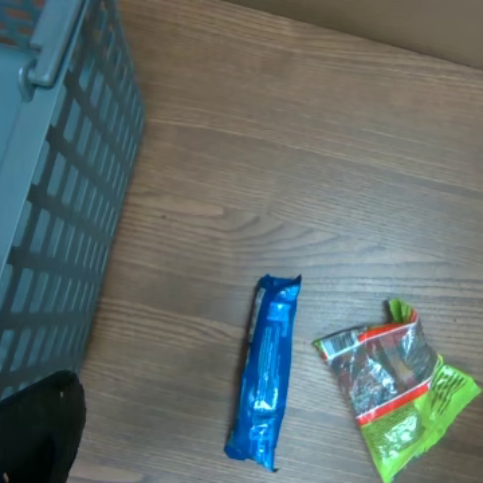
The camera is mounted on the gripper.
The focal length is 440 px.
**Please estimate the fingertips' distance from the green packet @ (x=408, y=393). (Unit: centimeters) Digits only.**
37.3

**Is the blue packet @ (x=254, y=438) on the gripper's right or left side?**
left

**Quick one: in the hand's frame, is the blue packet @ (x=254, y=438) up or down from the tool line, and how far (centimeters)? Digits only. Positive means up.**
-27.8

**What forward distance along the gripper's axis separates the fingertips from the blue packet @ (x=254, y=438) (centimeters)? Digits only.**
21.9

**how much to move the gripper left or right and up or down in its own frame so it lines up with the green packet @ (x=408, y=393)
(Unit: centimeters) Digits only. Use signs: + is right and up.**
10.1, -25.5

